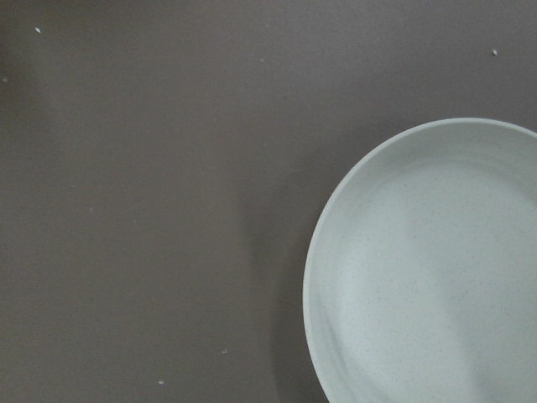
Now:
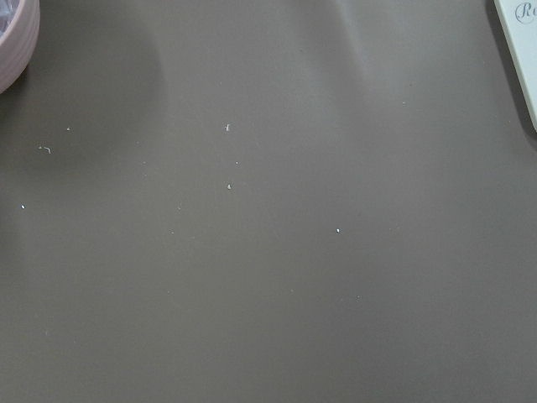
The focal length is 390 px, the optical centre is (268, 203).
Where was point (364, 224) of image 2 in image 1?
[529, 43]
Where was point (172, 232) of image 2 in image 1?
[261, 59]
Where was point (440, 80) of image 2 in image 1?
out of view
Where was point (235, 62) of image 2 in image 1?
out of view
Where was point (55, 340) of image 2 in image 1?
[109, 220]
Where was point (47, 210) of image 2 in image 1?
[74, 33]
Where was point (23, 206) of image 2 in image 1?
[37, 29]
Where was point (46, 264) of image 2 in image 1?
[82, 110]
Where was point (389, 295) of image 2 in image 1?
out of view
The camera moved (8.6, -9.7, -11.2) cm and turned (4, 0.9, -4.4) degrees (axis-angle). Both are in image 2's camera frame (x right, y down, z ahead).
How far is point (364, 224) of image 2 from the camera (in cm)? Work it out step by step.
Match in image 1: (529, 43)
Lens distortion: small
Corrected for the turn = (529, 43) rotated by (-4, -0.9, 4.4) degrees = (524, 95)
Parallax in x = 524 - 364 = 160 px
Pixels from centre = 524 - 268 = 256 px
Depth = (focal length * move right - pixels from centre * move ahead) / parallax = (390 * 8.6 - 256 * (-11.2)) / 160 = (3354 - (-2867.2)) / 160 = 6221.2 / 160 = 38.9 cm
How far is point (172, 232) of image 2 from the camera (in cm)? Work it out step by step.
Match in image 1: (261, 59)
Lens distortion: small
Corrected for the turn = (261, 59) rotated by (-4, -0.9, 4.4) degrees = (265, 89)
Parallax in y = 89 - 232 = -143 px
Pixels from centre = 89 - 203 = -114 px
Depth = (focal length * move down - pixels from centre * move ahead) / parallax = (390 * (-9.7) - (-114) * (-11.2)) / (-143) = (-3783 - 1276.8) / (-143) = -5059.8 / (-143) = 35.4 cm
